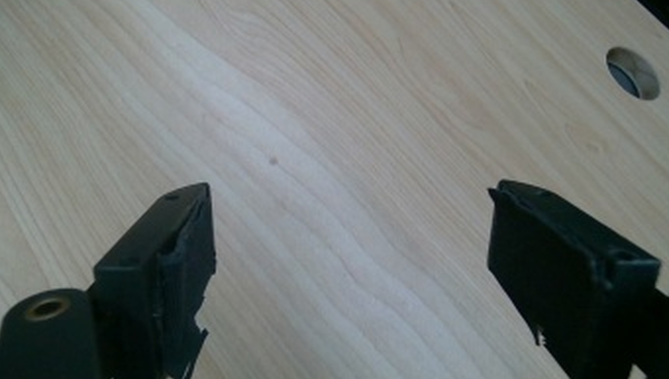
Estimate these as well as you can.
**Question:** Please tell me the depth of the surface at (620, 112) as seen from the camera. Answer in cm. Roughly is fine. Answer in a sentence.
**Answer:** The distance between the lens and the surface at (620, 112) is 31 centimetres.

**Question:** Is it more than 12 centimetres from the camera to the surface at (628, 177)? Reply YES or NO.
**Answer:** YES

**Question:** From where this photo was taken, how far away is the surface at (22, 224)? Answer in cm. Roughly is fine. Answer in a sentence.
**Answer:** The photo places the surface at (22, 224) at a depth of 16 centimetres.

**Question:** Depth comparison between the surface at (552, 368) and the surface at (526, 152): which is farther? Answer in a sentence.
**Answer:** Looking at the surface at (552, 368) and the surface at (526, 152), the one further back is the surface at (526, 152).

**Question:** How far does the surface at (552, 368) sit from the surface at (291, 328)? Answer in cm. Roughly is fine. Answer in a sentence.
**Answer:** Measured point to point, the surface at (291, 328) and the surface at (552, 368) are 13 centimetres apart.

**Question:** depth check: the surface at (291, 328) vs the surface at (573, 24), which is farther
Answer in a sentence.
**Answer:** Out of the surface at (291, 328) and the surface at (573, 24), the one further from the camera is the surface at (573, 24).

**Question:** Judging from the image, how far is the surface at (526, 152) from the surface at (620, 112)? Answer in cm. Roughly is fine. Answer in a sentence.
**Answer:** The segment joining the surface at (526, 152) and the surface at (620, 112) has a length of 10 centimetres.

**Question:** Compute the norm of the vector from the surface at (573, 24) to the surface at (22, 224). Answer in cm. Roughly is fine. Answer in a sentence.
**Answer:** A string stretched from the surface at (573, 24) to the surface at (22, 224) would measure 38 centimetres.

